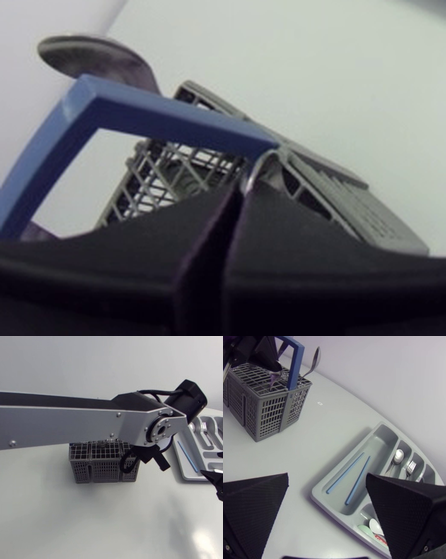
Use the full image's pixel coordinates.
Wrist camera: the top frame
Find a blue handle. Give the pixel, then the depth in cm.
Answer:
(65,150), 11.4 cm

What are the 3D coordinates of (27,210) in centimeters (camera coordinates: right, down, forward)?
(-6.5, 1.7, 11.9)

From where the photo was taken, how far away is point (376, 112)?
26.1 cm

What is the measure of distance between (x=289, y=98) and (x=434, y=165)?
13.5 centimetres

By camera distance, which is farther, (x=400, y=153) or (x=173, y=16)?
(x=173, y=16)

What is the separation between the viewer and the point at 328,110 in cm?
28.9

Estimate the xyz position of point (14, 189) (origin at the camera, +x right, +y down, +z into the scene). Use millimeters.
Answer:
(-69, 10, 116)

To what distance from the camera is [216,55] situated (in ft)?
1.278

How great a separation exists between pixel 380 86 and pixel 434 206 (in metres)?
0.098

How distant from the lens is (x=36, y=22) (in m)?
0.525

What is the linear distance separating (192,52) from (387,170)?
260 millimetres

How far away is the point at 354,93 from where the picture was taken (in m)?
0.276

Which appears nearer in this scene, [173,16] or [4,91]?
[173,16]

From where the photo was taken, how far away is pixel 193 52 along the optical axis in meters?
0.414

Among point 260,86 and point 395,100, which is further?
point 260,86

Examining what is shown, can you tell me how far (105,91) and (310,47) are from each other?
242 millimetres

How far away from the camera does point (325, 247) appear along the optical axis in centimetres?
5.7

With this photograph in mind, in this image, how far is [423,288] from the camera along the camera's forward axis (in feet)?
0.129
